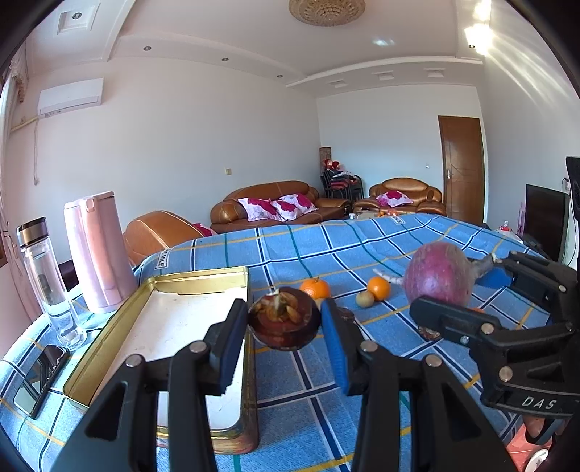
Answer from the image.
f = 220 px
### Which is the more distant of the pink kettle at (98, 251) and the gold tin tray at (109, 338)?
pink kettle

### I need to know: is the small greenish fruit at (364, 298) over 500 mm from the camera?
no

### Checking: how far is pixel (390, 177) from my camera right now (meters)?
3.731

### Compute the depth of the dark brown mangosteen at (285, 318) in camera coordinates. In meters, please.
0.108

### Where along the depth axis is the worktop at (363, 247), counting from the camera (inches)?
19.3

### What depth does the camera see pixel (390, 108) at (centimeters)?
329.4

